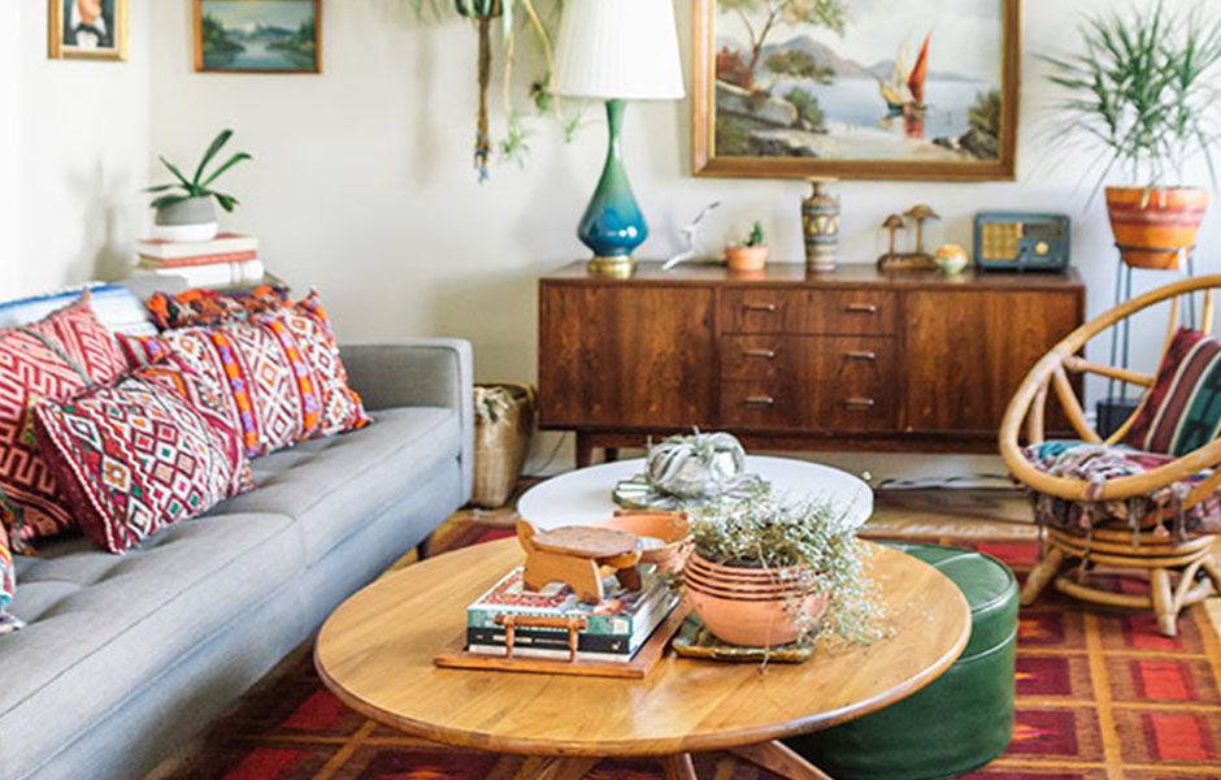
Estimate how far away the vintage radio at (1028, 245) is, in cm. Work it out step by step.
Endpoints: (973, 240), (1071, 243)
True span ≈ 29.7 cm
Span in the image = √((1071 − 973)² + (243 − 240)²) = 98 px
Focal length ≈ 1580 px
Distance from the camera = focal length × true span ÷ span in the image = 1580 × 29.7 ÷ 98 = 478.8 cm
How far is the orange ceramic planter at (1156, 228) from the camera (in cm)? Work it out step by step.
Endpoints: (1104, 202), (1209, 202)
True span ≈ 29.4 cm
Span in the image = 1209 − 1104 = 105 px
Distance from the camera = focal length × true span ÷ span in the image = 1580 × 29.4 ÷ 105 = 442.4 cm
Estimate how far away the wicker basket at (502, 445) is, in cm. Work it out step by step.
Endpoints: (503, 382), (499, 508)
True span ≈ 37.9 cm
Span in the image = √((503 − 499)² + (508 − 382)²) = 126 px
Distance from the camera = focal length × true span ÷ span in the image = 1580 × 37.9 ÷ 126 = 475.3 cm
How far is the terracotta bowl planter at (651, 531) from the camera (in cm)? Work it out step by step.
Endpoints: (592, 525), (690, 527)
True span ≈ 16.2 cm
Span in the image = √((690 − 592)² + (527 − 525)²) = 98 px
Distance from the camera = focal length × true span ÷ span in the image = 1580 × 16.2 ÷ 98 = 261.2 cm
